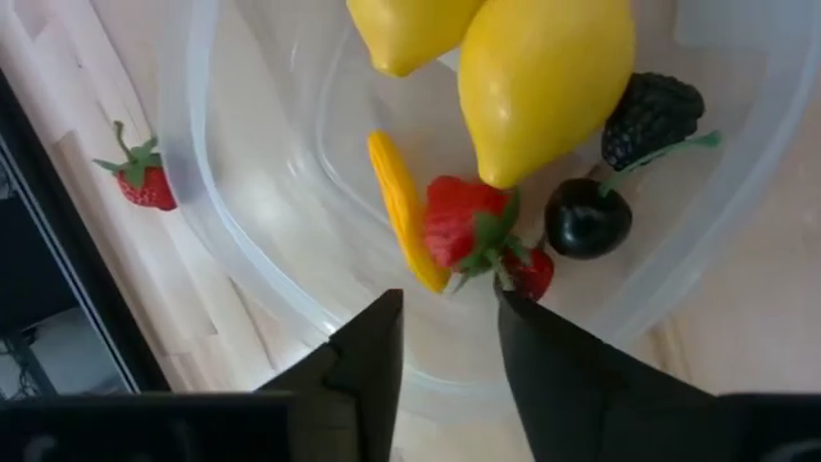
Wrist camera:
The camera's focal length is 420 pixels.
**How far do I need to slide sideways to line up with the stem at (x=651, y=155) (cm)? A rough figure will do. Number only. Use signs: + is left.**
-5

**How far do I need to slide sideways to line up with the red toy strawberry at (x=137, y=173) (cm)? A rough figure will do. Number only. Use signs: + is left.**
16

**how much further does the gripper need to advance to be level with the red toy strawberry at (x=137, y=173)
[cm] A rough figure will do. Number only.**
12

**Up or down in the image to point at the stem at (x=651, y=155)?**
up

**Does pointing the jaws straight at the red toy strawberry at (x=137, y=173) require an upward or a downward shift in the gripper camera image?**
up

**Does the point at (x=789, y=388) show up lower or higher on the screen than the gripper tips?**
lower

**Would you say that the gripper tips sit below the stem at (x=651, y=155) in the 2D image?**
yes

